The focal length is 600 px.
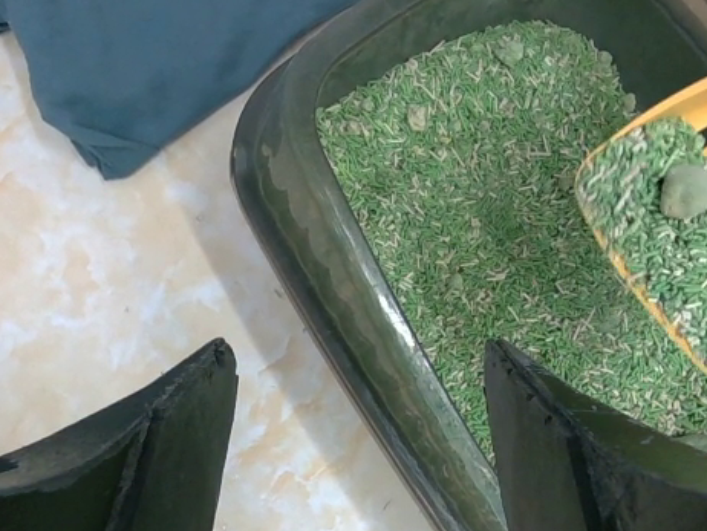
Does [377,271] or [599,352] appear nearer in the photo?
[377,271]

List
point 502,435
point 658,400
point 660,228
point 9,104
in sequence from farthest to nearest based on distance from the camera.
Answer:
1. point 9,104
2. point 658,400
3. point 660,228
4. point 502,435

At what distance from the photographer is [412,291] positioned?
0.310m

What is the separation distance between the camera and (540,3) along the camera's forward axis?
0.353 metres

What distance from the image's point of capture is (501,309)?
0.314 meters

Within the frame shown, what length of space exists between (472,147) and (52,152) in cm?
23.5

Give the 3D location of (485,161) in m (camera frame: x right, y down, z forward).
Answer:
(0.076, -0.060, 0.344)

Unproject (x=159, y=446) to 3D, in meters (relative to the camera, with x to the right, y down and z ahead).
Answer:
(-0.030, 0.028, 0.091)

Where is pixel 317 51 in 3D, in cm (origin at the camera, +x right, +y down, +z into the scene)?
(-1.4, -8.5, 23.8)

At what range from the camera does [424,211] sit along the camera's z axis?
32.4cm

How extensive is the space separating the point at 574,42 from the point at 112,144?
27.2cm

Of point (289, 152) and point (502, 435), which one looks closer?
point (502, 435)

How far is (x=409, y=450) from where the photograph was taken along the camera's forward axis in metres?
0.249

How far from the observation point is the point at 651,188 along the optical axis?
0.222 meters

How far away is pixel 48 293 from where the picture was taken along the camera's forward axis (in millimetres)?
315

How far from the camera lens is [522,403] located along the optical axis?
0.113m

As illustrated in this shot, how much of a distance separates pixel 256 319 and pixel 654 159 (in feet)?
0.672

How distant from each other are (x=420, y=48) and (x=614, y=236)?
180 mm

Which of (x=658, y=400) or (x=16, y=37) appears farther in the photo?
(x=16, y=37)

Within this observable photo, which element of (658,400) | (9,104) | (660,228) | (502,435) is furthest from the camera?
(9,104)

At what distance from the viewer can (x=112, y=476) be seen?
0.075m

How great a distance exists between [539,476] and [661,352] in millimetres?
247

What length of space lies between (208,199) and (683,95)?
0.235m
